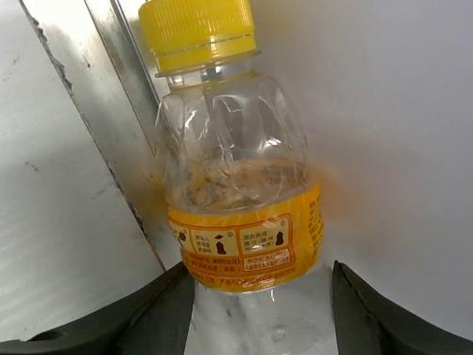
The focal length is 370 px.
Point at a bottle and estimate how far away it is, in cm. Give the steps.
Location: (239, 179)
Edges: (168, 211), (317, 180)
Apparent span = sqrt((317 - 168)^2 + (211 - 180)^2) = 152 px
Real span ≈ 5.1 cm
Distance from the camera = focal length * real span / apparent span = 370 * 5.1 / 152 = 12.4 cm
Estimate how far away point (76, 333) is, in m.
0.077
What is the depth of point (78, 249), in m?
0.119
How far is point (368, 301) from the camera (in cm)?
10.0
